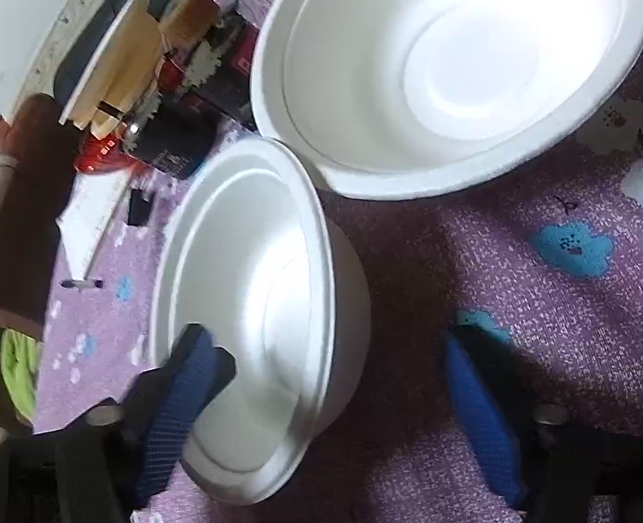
[request] Pixel x=532, y=189: less than 90 mm from camera? Answer in JSON.
[reply] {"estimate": false}
[request] Not the pixel distance, the real one: how far is pixel x=395, y=436 from pixel x=506, y=99? I need it in mm. Answer in JSON.
[reply] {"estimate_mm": 127}
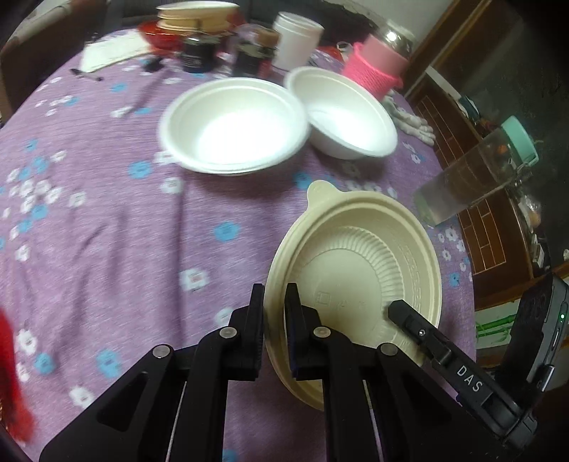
[request] Pixel x=293, y=404: less than 60 mm from camera? Answer in JSON.
[reply] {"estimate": false}
[request] Not the pixel distance, the real one: how far is pixel x=231, y=333 from pixel x=293, y=404? I need it in mm. Answer in JSON.
[reply] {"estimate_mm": 117}
